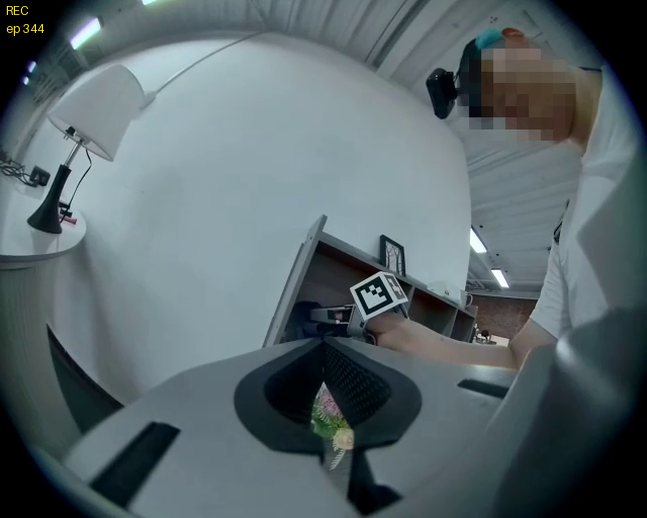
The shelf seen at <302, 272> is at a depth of 31 centimeters.
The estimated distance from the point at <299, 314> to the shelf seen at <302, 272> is 12 centimeters.
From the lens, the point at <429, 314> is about 57 centimeters away.
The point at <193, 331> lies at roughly 34 centimeters from the camera.
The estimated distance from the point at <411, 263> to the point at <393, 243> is 13 centimeters.
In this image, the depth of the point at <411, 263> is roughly 57 centimeters.
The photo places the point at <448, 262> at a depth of 66 centimeters.
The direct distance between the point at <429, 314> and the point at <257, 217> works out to 76 centimeters.
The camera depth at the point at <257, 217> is 42 centimeters.
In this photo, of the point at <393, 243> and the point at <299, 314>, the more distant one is the point at <393, 243>.
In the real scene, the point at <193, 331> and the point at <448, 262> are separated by 108 centimeters, point to point.
